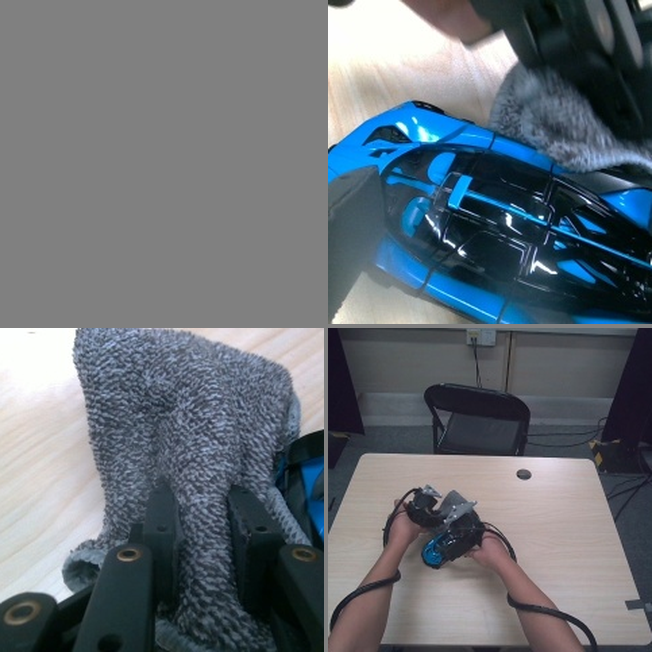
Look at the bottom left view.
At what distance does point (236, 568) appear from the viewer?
76 millimetres

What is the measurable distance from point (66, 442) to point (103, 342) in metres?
0.067

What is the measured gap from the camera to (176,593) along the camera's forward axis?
0.075 meters

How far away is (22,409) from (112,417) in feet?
0.281

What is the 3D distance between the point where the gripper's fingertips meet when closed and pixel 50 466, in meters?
0.074

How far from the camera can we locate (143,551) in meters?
0.066

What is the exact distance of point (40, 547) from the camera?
126 millimetres

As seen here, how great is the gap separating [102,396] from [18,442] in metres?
0.077

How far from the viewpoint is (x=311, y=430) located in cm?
15.1

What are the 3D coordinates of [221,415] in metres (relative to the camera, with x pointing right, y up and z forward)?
(0.018, 0.022, 0.086)

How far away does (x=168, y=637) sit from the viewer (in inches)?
2.97

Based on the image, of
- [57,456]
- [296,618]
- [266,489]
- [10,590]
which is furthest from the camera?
[57,456]

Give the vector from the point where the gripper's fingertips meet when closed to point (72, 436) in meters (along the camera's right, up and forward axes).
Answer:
(-0.058, 0.034, 0.034)

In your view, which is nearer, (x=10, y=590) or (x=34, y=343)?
(x=10, y=590)

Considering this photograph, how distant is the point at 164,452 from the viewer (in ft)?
0.297

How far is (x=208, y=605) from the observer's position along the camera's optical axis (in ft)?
0.237

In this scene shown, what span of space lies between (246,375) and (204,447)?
0.047 metres

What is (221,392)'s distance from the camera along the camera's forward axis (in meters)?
0.088

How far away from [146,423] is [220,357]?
0.150 ft

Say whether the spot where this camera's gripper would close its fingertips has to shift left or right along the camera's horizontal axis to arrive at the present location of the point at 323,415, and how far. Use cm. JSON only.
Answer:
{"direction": "right", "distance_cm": 7.4}

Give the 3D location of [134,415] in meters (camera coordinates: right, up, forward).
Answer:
(-0.009, 0.023, 0.092)

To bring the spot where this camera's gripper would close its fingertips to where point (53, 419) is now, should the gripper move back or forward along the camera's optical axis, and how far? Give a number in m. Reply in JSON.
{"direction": "forward", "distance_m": 0.038}

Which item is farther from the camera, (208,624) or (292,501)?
(292,501)

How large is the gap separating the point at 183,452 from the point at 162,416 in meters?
0.015

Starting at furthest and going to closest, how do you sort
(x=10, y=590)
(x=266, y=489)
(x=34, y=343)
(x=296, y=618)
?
(x=34, y=343) → (x=10, y=590) → (x=266, y=489) → (x=296, y=618)

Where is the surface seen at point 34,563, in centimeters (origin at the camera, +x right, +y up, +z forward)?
(-5.3, -3.1, 12.4)

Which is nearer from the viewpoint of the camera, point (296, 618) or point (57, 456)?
point (296, 618)
